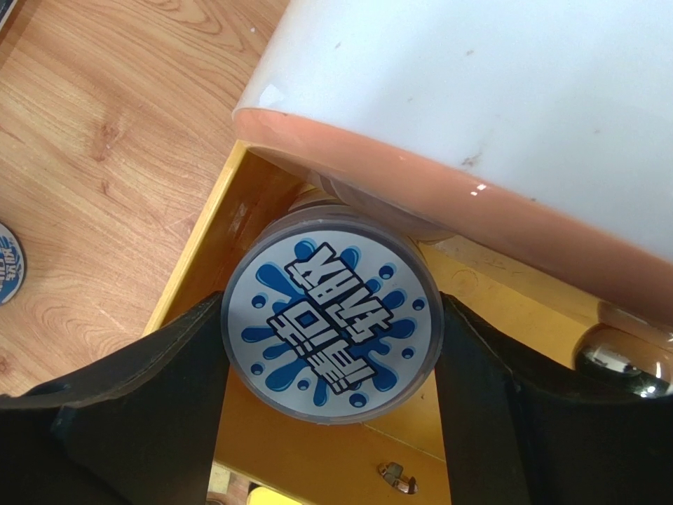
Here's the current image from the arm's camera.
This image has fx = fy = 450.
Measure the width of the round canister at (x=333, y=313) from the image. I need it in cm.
roughly 5.9 cm

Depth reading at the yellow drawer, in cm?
roughly 16.0 cm

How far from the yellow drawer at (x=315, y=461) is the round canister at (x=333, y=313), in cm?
roughly 7.2 cm

